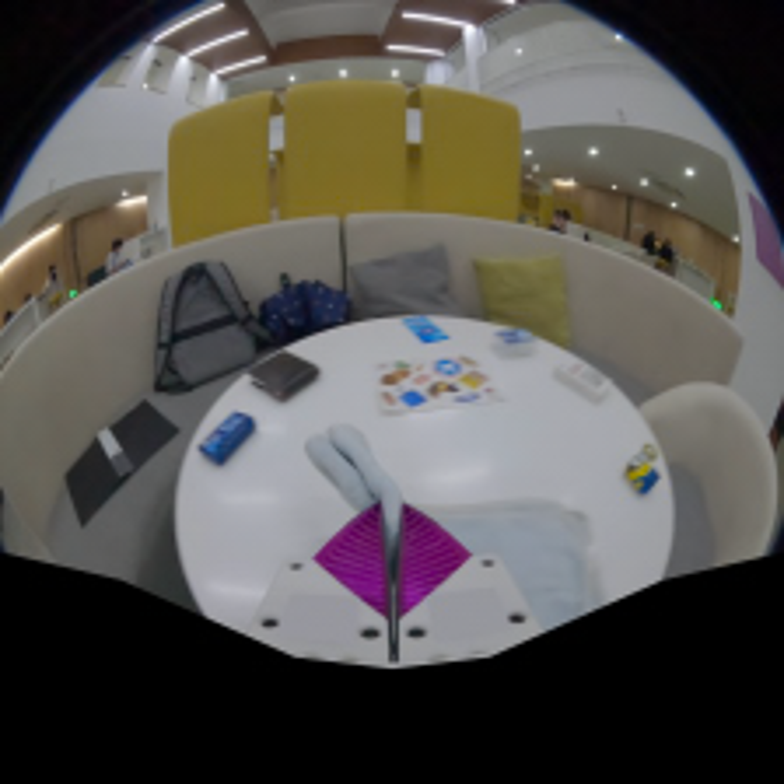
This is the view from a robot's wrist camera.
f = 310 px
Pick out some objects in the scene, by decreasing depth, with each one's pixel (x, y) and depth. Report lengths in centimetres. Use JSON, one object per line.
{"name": "gray pillow", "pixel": [407, 285], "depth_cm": 117.0}
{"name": "yellow pillow", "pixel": [530, 292], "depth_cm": 113.8}
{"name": "navy blue bag", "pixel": [299, 309], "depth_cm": 110.1}
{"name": "gray backpack", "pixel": [208, 330], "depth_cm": 95.2}
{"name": "blue packet", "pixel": [421, 327], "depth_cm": 72.0}
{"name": "sticker sheet", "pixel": [449, 383], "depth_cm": 54.4}
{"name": "black wallet", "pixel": [281, 376], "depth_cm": 52.9}
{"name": "white box", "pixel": [579, 376], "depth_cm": 52.7}
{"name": "blue can", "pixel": [236, 428], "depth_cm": 41.9}
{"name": "yellow and blue packet", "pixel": [642, 474], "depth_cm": 32.7}
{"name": "light blue cloth", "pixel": [544, 544], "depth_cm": 28.4}

